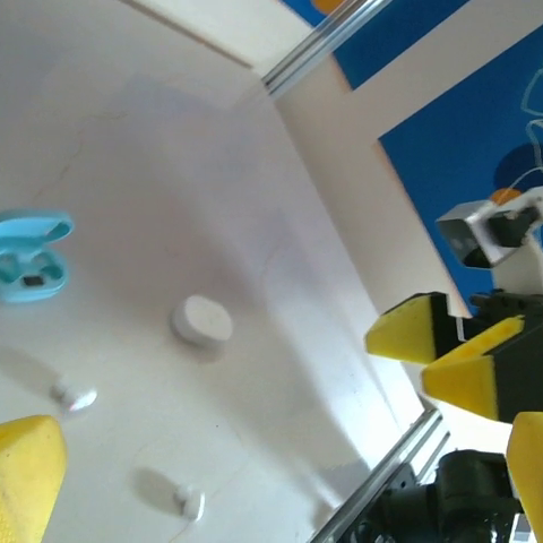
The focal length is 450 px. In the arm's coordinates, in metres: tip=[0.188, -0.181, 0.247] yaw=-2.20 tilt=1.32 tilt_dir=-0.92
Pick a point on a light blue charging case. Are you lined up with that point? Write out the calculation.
Light blue charging case: at (19, 270)
Spot straight below the gripper: left of the picture
Gap right in the picture ≈ -0.027 m, ignoring height (the point only appears right of the landing spot because of the viewpoint)
Gap up in the picture ≈ 0.167 m
Picture right, in the arm's axes = (cos(yaw), sin(yaw)) = (cos(-2.20), sin(-2.20)) = (-0.589, -0.808)
Picture up, in the arm's axes = (-sin(yaw), cos(yaw)) = (0.808, -0.589)
Move = gap right × picture right + gap up × picture up = -0.027 × (-0.589, -0.808) + 0.167 × (0.808, -0.589) = (0.151, -0.077) m
Target = tip + move = (0.188, -0.181) + (0.151, -0.077) = (0.339, -0.258) m
Distance to move = √(0.151² + (-0.077)²) = 0.169 m
Lined up (within 0.02 m)? 0.169 ≥ 0.02, so no
